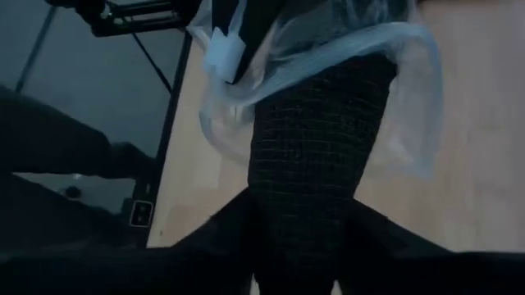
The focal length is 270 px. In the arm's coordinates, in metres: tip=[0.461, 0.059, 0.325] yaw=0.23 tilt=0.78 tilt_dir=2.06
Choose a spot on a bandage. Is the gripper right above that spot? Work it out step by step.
Bandage: pixel (316, 140)
Going straight down, the gripper lands at: (290, 193)
Gap right in the image ≈ 0.013 m
Gap up in the image ≈ 0.009 m
Image right, in the arm's axes = (cos(yaw), sin(yaw)) = (cos(0.23), sin(0.23)) = (0.974, 0.228)
Image up, in the arm's axes = (-sin(yaw), cos(yaw)) = (-0.228, 0.974)
Move = gap right · image right + gap up · image up = 0.013 · (0.974, 0.228) + 0.009 · (-0.228, 0.974) = (0.011, 0.012) m
New position = tip + move = (0.461, 0.059) + (0.011, 0.012) = (0.472, 0.071) m
Distance to move = √(0.011² + 0.012²) = 0.016 m
Lined up (within 0.02 m)? 0.016 < 0.02, so yes
